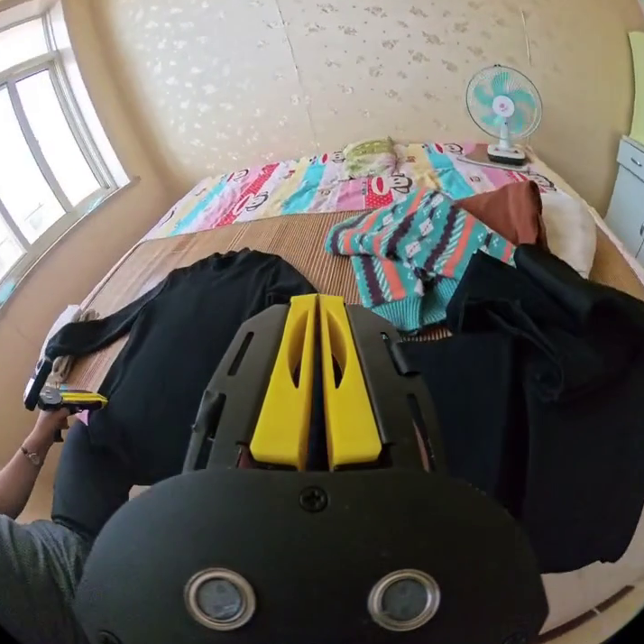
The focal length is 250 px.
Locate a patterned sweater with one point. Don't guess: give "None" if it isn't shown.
[412, 246]
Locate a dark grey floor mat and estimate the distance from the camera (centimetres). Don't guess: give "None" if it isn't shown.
None
